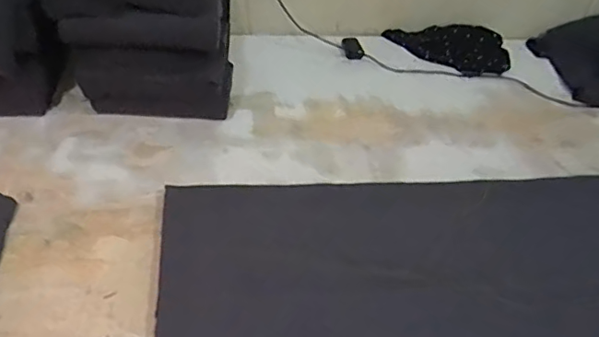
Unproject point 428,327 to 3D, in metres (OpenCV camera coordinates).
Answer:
(0.199, 0.246, 0.846)

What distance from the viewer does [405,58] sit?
140.4 cm

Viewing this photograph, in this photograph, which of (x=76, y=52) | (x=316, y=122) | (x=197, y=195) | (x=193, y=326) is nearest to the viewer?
(x=193, y=326)

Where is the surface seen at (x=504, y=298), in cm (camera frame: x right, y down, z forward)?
(32.6, 20.7, 86.8)

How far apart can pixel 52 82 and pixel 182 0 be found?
32.5 centimetres

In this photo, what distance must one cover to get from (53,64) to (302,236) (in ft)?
1.996

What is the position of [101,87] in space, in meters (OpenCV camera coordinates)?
(-0.406, -0.168, 1.122)

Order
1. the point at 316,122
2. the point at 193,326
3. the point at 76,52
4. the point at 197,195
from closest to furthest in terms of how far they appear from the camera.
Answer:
the point at 193,326 → the point at 197,195 → the point at 76,52 → the point at 316,122

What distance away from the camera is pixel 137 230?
0.945 metres

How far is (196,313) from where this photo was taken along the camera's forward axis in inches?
33.16

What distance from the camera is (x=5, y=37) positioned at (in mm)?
1004

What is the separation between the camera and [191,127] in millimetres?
1180

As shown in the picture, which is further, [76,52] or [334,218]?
[76,52]

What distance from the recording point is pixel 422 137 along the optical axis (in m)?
1.176

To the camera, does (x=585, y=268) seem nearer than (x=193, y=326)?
No

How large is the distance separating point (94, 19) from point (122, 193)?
340 mm

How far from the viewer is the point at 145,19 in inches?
41.33

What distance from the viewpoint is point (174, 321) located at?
0.845 meters

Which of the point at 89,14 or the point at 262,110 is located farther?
the point at 262,110

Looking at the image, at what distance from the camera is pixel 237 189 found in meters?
0.976

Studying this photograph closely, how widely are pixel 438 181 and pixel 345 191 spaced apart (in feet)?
0.623

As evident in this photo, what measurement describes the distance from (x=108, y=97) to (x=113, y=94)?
0.015 meters

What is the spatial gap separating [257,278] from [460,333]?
1.058 ft
